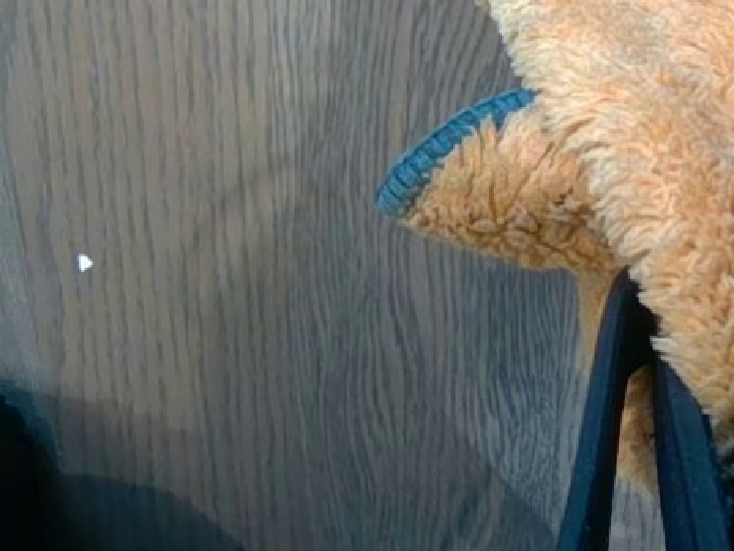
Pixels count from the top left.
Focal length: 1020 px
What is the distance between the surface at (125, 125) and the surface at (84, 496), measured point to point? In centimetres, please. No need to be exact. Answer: About 21 cm.
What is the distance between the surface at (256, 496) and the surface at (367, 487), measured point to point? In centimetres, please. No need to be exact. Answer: About 6 cm.
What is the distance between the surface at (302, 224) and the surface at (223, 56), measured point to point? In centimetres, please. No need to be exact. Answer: About 8 cm.
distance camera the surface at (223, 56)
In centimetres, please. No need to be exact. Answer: About 46 cm.
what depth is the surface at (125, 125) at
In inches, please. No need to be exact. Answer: About 19 in.
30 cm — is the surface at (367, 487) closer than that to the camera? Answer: No.
